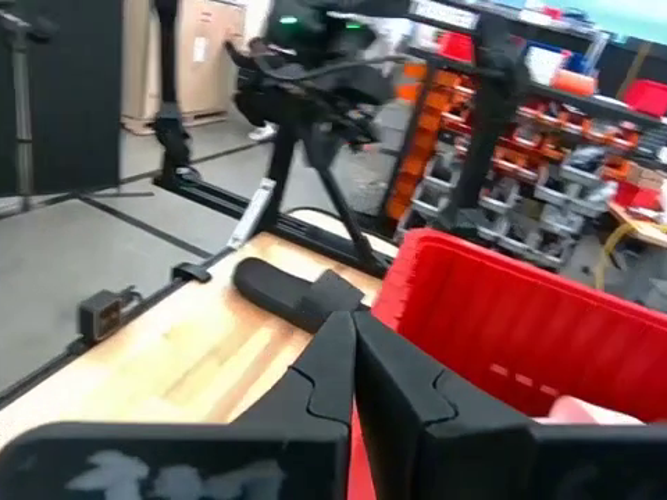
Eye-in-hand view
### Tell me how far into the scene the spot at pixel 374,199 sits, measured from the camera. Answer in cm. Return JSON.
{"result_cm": 324.0}

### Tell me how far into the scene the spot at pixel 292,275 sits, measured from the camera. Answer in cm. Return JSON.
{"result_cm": 71.1}

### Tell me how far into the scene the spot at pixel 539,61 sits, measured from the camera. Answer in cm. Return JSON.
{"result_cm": 209.7}

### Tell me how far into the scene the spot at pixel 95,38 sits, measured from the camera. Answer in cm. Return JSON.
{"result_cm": 215.5}

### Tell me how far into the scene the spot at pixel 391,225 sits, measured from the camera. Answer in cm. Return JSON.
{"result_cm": 285.9}

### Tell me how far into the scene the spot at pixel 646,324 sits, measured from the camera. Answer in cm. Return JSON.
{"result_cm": 51.1}

